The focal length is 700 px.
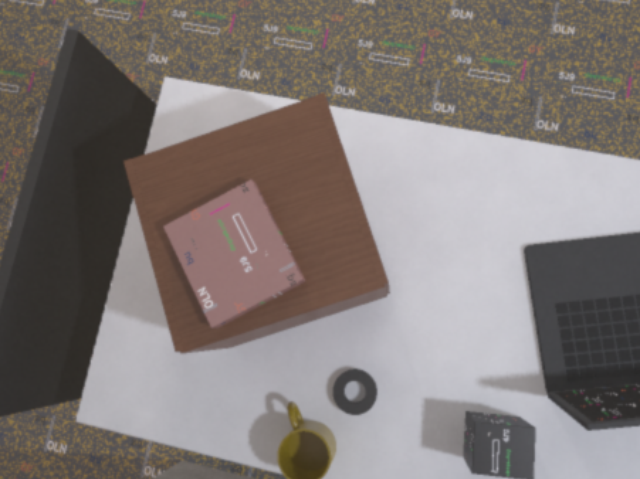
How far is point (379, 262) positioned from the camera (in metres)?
0.82

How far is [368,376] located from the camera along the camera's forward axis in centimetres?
103.5

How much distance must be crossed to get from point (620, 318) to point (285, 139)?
557 mm

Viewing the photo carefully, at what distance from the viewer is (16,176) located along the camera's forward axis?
6.439 feet

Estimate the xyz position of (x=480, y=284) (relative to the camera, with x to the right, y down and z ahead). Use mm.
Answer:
(241, 67, 1053)

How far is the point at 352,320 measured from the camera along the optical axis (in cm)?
106.6

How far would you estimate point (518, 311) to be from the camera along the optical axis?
1.04 m

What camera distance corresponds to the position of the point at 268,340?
3.530 ft

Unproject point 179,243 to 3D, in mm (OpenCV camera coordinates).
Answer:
(-164, 4, 814)

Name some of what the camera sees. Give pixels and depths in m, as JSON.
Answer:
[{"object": "box", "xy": [233, 254], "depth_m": 0.806}, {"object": "mug", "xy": [305, 449], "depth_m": 1.046}]

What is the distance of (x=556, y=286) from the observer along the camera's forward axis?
1030 mm

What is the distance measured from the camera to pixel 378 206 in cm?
108.4

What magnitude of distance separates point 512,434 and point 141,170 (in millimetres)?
581
